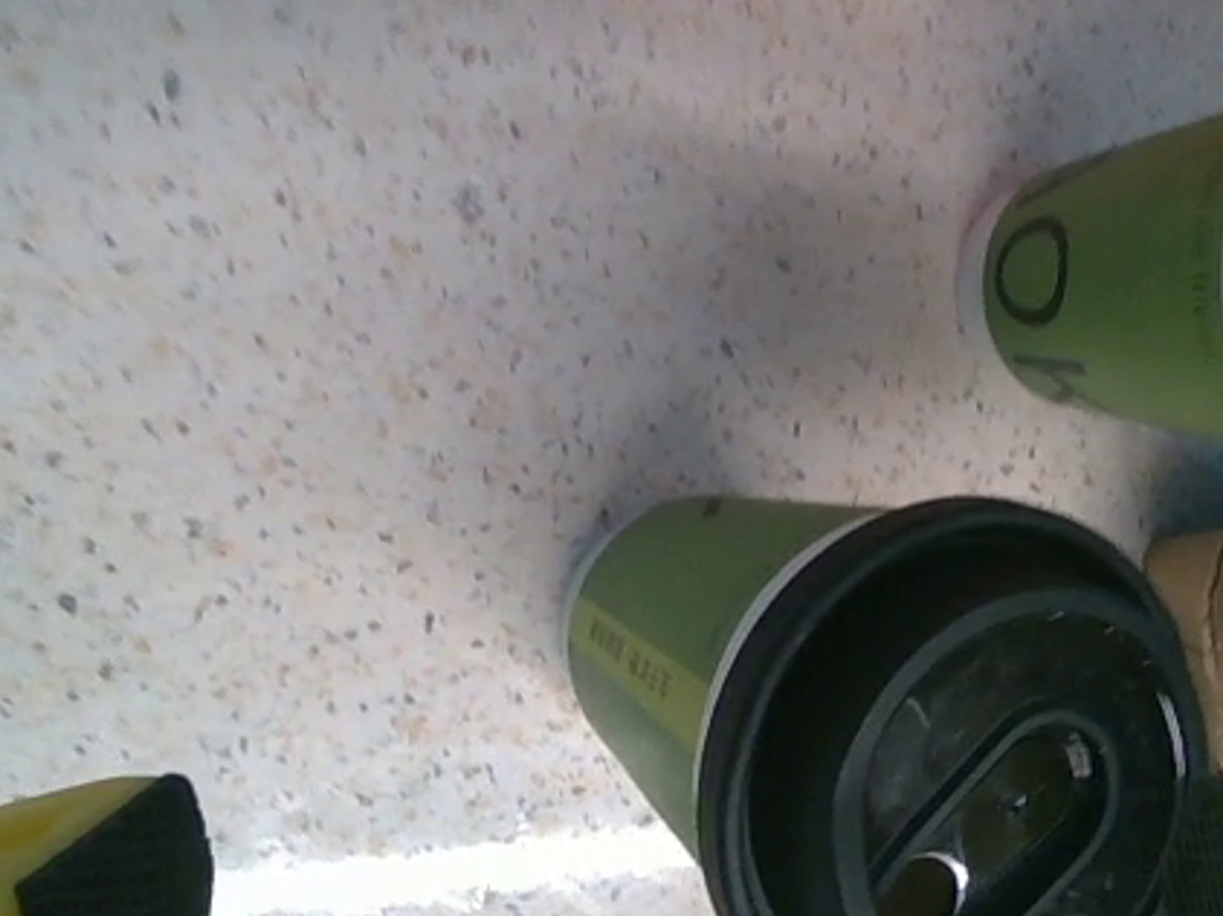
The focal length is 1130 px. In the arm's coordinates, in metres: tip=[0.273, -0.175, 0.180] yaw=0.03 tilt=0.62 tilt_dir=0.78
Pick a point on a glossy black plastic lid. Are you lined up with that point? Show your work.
Glossy black plastic lid: pixel (952, 775)
Going straight down, the gripper lands at: (331, 541)
Error right in the image ≈ 0.064 m
Error up in the image ≈ -0.021 m
Image right, in the arm's axes = (cos(yaw), sin(yaw)) = (cos(0.03), sin(0.03)) = (1.000, 0.030)
Image up, in the arm's axes = (-sin(yaw), cos(yaw)) = (-0.030, 1.000)
Move = error right × image right + error up × image up = 0.064 × (1.000, 0.030) + (-0.021) × (-0.030, 1.000) = (0.065, -0.019) m
Goal = tip + move = (0.273, -0.175) + (0.065, -0.019) = (0.338, -0.194) m
Distance to move = √(0.065² + (-0.019)²) = 0.068 m
Lined up (within 0.02 m)? 0.068 ≥ 0.02, so no
